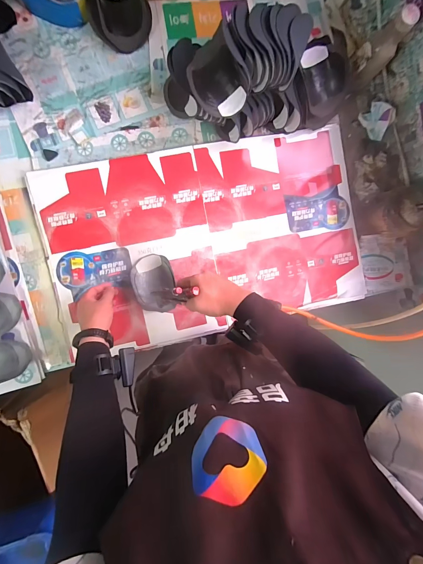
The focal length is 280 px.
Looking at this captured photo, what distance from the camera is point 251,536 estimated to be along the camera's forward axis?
0.21 m

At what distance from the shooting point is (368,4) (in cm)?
76.4

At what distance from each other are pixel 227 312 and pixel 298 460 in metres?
0.25

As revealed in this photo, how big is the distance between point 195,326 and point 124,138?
502mm

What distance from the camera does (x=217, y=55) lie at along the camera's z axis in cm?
56.7

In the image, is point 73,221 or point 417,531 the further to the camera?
point 73,221

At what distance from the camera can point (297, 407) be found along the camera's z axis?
32.6 cm

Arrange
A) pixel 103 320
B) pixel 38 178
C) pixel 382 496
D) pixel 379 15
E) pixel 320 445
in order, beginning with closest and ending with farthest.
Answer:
pixel 382 496
pixel 320 445
pixel 103 320
pixel 38 178
pixel 379 15

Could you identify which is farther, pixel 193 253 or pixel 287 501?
pixel 193 253

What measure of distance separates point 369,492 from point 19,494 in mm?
1420

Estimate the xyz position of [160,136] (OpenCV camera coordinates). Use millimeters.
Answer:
(-130, -370, 699)

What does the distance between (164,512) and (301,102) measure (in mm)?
809

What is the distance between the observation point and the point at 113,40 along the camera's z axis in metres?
0.65

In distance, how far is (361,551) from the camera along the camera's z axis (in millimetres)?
192

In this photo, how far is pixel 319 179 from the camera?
754mm

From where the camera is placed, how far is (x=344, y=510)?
219 mm

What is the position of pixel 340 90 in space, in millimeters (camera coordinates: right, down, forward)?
(313, -466, 670)

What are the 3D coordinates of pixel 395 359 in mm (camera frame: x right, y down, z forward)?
(627, 263, 947)

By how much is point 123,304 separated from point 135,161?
35.3 centimetres

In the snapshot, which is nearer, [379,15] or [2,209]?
[2,209]

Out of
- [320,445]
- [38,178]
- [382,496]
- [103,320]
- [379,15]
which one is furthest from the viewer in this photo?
[379,15]

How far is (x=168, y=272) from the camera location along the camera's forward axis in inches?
25.80

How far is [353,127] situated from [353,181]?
0.500 feet
